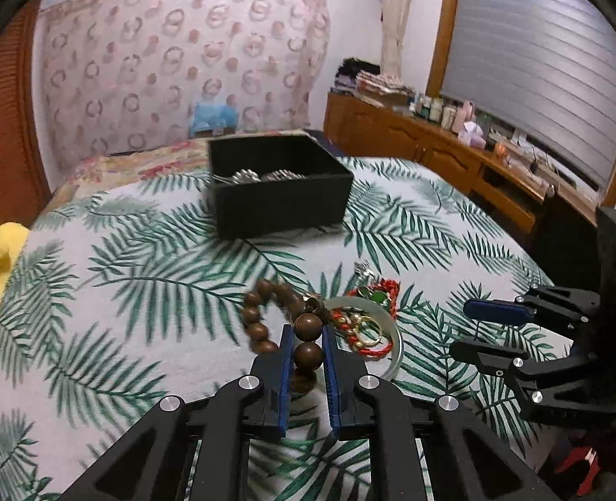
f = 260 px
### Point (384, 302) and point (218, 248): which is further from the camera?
Point (218, 248) is deeper.

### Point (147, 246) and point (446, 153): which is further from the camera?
Point (446, 153) is deeper.

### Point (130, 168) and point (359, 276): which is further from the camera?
Point (130, 168) is deeper.

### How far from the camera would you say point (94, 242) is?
Approximately 20.3cm.

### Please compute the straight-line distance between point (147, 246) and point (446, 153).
~142.3cm

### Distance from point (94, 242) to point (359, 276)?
approx 26.9cm

